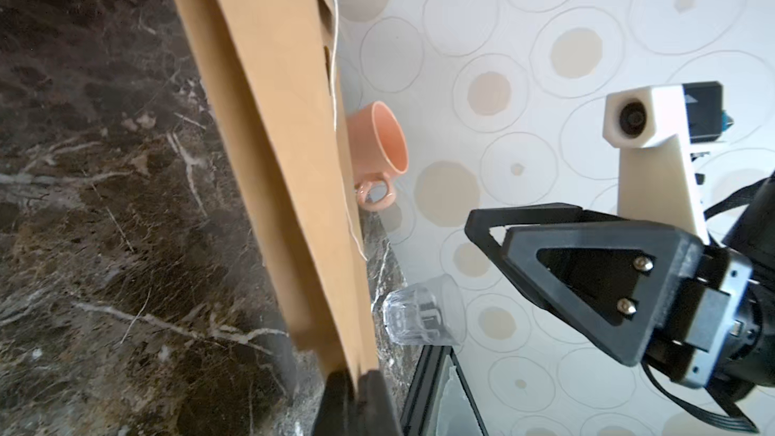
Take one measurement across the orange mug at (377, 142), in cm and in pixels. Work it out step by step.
True size ≈ 11.6 cm
Opposite edges: (372, 103), (386, 207)
Apparent size = √((386 - 372)² + (207 - 103)²) = 105 px
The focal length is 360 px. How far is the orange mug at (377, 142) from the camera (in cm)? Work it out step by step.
Distance = focal length · true size / apparent size = 360 · 11.6 / 105 = 39.8 cm
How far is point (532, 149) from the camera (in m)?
0.508
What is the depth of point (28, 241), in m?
0.194
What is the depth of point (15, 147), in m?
0.203
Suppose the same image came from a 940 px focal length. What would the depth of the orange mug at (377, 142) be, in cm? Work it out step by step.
Distance = focal length · true size / apparent size = 940 · 11.6 / 105 = 103.8 cm
